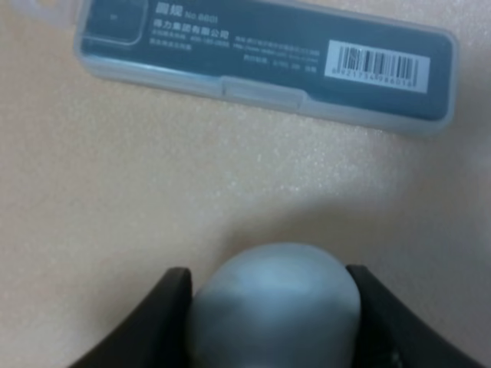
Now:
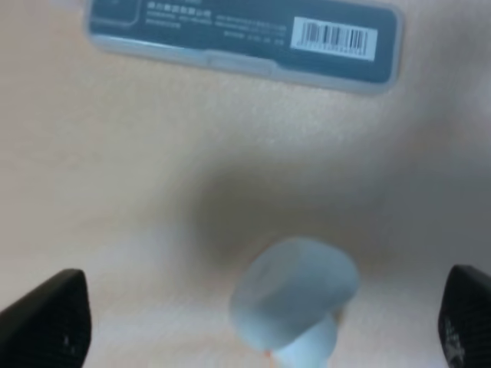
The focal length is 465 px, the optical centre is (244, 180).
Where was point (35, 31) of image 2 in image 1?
[14, 32]
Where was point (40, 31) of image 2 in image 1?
[19, 32]
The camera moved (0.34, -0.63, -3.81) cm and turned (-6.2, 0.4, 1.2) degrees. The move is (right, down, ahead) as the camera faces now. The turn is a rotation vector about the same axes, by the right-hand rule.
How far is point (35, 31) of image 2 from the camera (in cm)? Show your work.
In image 1: (14, 32)
Lens distortion: small
Without the rotation = (14, 32) rotated by (6.2, -0.4, -1.2) degrees = (-3, -21)
Parallax in y = -21 − 31 = -52 px
Pixels from centre = -21 − 180 = -201 px
Depth = (focal length × move down − pixels from centre × move ahead) / parallax = (465 × (-0.63) − (-201) × (-3.81)) / (-52) = (-292.95 − 765.81) / (-52) = -1058.76 / (-52) = 20.4 cm
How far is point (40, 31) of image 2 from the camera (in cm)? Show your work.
In image 1: (19, 32)
Lens distortion: small
Without the rotation = (19, 32) rotated by (6.2, -0.4, -1.2) degrees = (2, -21)
Parallax in y = -21 − 31 = -52 px
Pixels from centre = -21 − 180 = -201 px
Depth = (focal length × move down − pixels from centre × move ahead) / parallax = (465 × (-0.63) − (-201) × (-3.81)) / (-52) = (-292.95 − 765.81) / (-52) = -1058.76 / (-52) = 20.4 cm
